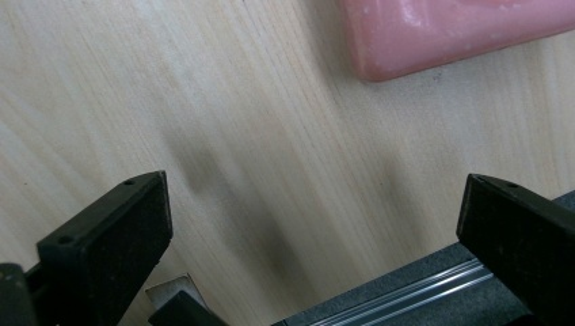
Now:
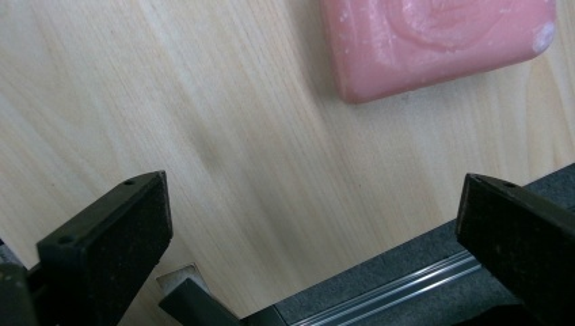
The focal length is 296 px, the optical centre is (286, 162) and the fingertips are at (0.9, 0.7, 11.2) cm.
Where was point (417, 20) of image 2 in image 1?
out of view
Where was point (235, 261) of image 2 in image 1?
[234, 273]
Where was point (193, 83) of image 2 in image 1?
[181, 63]
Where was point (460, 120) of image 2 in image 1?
[506, 103]
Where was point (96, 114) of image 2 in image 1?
[71, 102]
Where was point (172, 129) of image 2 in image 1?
[159, 119]
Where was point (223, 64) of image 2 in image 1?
[215, 39]
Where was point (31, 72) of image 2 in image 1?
out of view
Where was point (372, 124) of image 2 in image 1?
[396, 109]
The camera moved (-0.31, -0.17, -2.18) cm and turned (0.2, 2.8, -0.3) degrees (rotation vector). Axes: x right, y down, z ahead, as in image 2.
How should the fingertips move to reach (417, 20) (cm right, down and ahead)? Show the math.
Same point in image 1: out of view, so can't triangulate
Depth ≈ 9.6 cm
Right of the camera = (x - centre x) · depth / focal length = (417 - 286) · 9.6 / 296 = 4.2 cm
Down from the camera = (y - centre y) · depth / focal length = (20 - 162) · 9.6 / 296 = -4.6 cm
From the fingertips = (right, down, depth) - fingertips = (4.2, -4.6, 9.6) - (0.9, 0.7, 11.2) = (3.3, -5.3, -1.6) cm
Between the fingers? no
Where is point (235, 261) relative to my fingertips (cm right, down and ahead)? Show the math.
Same point in image 1: (234, 273)
Lens distortion: small
Without the rotation = (234, 273) rotated by (-0.2, -2.8, 0.3) degrees = (218, 275)
Disparity in x = 218 - 235 = -17 px
Pixels from centre = 218 - 286 = -68 px
Depth = (focal length · move right - pixels from centre · move ahead) / disparity = (296 · (-0.31) - (-68) · (-2.18)) / (-17) = (-91.76 - 148.24) / (-17) = -240 / (-17) = 14.1 cm
Right of the camera = (x - centre x) · depth / focal length = (235 - 286) · 14.1 / 296 = -2.4 cm
Down from the camera = (y - centre y) · depth / focal length = (261 - 162) · 14.1 / 296 = 4.7 cm
From the fingertips = (right, down, depth) - fingertips = (-2.4, 4.7, 14.1) - (0.9, 0.7, 11.2) = (-3.3, 4.0, 2.9) cm
Between the fingers? no
